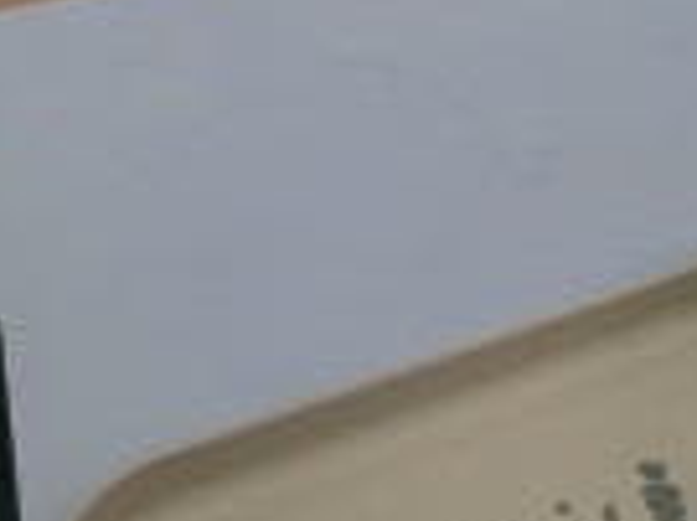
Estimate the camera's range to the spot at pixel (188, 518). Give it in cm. 22.3 centimeters
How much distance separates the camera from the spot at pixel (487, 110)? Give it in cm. 34.9 centimeters
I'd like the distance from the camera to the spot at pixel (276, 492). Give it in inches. 9.0 inches
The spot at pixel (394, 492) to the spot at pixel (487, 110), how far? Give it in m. 0.155 meters
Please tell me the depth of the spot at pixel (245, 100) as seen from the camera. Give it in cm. 35.1 centimeters
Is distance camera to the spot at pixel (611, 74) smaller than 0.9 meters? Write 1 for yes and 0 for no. 1
